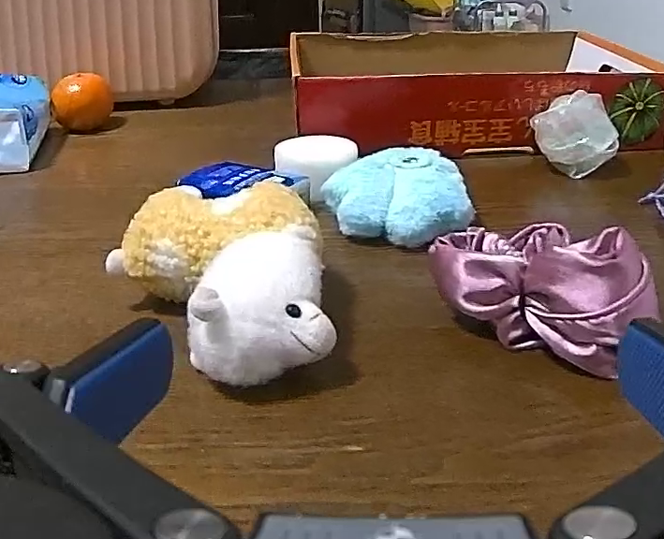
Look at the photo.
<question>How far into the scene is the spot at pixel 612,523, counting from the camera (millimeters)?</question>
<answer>63mm</answer>
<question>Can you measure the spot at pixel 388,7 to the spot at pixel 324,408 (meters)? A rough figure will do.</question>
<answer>3.07m</answer>
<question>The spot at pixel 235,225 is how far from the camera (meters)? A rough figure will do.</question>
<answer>0.33m</answer>
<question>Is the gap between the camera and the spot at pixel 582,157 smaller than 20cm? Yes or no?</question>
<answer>no</answer>
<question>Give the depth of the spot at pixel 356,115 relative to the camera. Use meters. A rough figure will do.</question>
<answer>0.53m</answer>
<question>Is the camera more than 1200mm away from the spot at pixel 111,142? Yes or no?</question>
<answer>no</answer>
